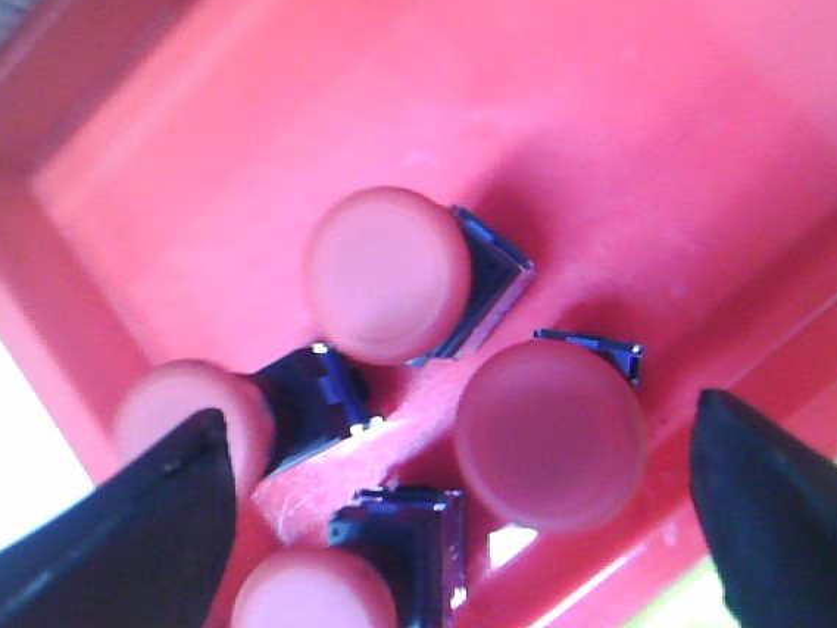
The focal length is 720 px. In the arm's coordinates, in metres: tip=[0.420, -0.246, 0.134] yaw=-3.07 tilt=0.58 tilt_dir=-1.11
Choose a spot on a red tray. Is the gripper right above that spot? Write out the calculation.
Red tray: pixel (606, 55)
Where the gripper would land: (517, 437)
Gap right in the image ~ 0.021 m
Gap up in the image ~ 0.111 m
Image right, in the arm's axes = (cos(yaw), sin(yaw)) = (cos(-3.07), sin(-3.07)) = (-0.997, -0.072)
Image up, in the arm's axes = (-sin(yaw), cos(yaw)) = (0.072, -0.997)
Move = gap right * image right + gap up * image up = 0.021 * (-0.997, -0.072) + 0.111 * (0.072, -0.997) = (-0.013, -0.112) m
Target = tip + move = (0.420, -0.246) + (-0.013, -0.112) = (0.407, -0.358) m
Length of the move = sqrt((-0.013)**2 + (-0.112)**2) = 0.113 m
Lined up (within 0.02 m)? 0.113 >= 0.02, so no
